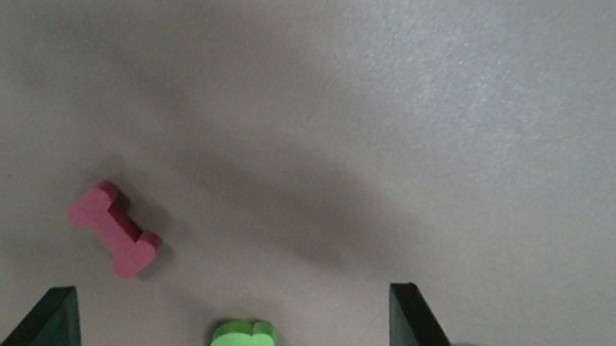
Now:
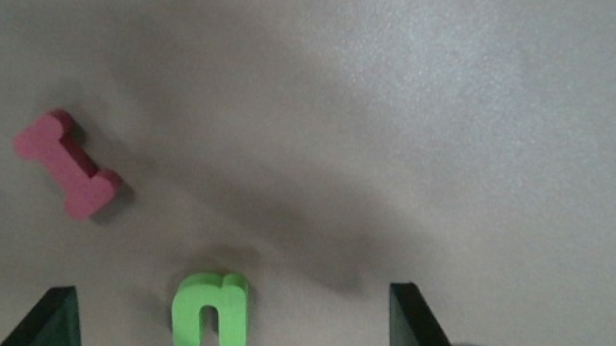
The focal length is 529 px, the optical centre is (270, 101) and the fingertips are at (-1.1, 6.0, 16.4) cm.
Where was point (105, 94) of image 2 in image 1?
[145, 164]
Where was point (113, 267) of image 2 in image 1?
[156, 318]
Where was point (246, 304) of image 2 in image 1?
out of view
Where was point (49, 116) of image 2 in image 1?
[98, 189]
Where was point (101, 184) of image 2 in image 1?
[144, 247]
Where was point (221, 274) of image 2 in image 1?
[251, 322]
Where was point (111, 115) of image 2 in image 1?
[151, 183]
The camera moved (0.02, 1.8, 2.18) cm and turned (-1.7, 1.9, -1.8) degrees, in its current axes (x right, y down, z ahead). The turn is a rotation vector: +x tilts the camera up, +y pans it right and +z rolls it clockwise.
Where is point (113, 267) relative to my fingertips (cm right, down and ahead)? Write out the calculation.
In image 1: (156, 318)
Lens distortion: small
Without the rotation = (156, 318) rotated by (1.7, -1.9, 1.8) degrees = (132, 298)
Shift in y = 298 - 267 = 31 px
Pixels from centre = 298 - 101 = 197 px
Depth = (focal length × move down - pixels from centre × move ahead) / shift = (529 × 1.8 - 197 × 2.18) / 31 = (952.2 - 429.46) / 31 = 522.74 / 31 = 16.9 cm
Right of the camera = (x - centre x) × depth / focal length = (113 - 270) × 16.9 / 529 = -5.0 cm
Down from the camera = (y - centre y) × depth / focal length = (267 - 101) × 16.9 / 529 = 5.3 cm
Offset = (right, down, depth) - fingertips = (-5.0, 5.3, 16.9) - (-1.1, 6.0, 16.4) = (-3.9, -0.7, 0.5) cm
Between the fingers? maybe
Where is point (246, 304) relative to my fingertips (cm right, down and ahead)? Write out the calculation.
In image 1: out of view, so can't triangulate
Depth by eye ≈ 16.2 cm
Right of the camera = (x - centre x) × depth / focal length = (246 - 270) × 16.2 / 529 = -0.7 cm
Down from the camera = (y - centre y) × depth / focal length = (304 - 101) × 16.2 / 529 = 6.2 cm
Offset = (right, down, depth) - fingertips = (-0.7, 6.2, 16.2) - (-1.1, 6.0, 16.4) = (0.4, 0.2, -0.2) cm
Between the fingers? yes
